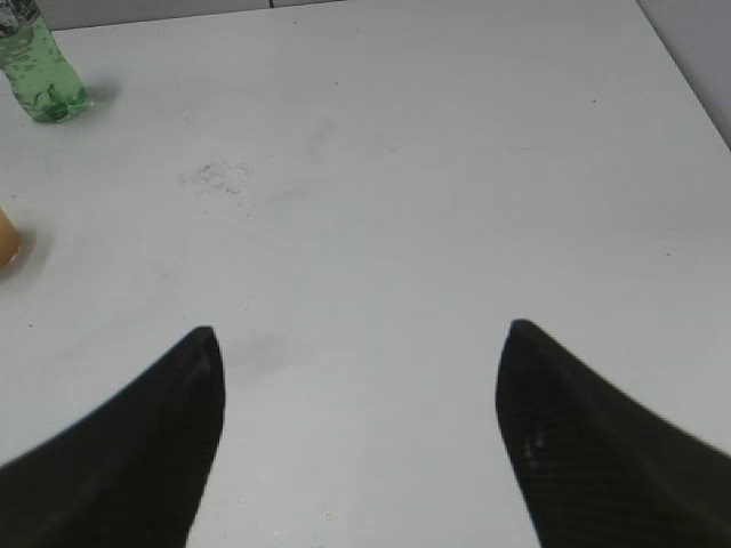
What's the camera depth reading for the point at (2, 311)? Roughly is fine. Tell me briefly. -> 42 cm or so.
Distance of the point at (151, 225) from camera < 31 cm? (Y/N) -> N
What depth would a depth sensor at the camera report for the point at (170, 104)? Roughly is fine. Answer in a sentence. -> I'd say 56 cm.
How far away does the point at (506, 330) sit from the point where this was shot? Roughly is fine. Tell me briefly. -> Roughly 37 cm from the viewpoint.
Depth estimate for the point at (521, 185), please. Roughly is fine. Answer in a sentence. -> The point at (521, 185) sits about 45 cm away.
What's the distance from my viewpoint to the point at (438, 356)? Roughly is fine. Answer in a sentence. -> It's 37 cm away.
